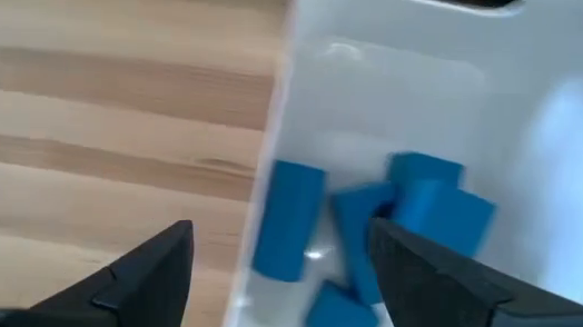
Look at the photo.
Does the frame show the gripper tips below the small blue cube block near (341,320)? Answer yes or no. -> no
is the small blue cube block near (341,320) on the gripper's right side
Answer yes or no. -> yes
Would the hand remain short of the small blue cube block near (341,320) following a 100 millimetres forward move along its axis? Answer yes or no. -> no
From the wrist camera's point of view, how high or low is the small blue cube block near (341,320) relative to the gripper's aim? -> down 84 millimetres
